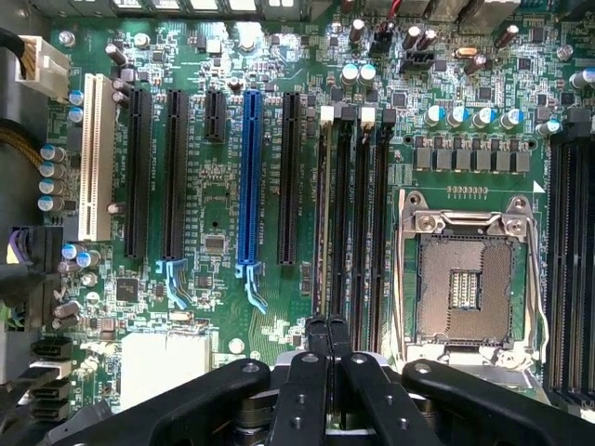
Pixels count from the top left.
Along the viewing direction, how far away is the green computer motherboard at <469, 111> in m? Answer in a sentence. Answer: The image puts the green computer motherboard at <469, 111> at a depth of 0.196 metres.
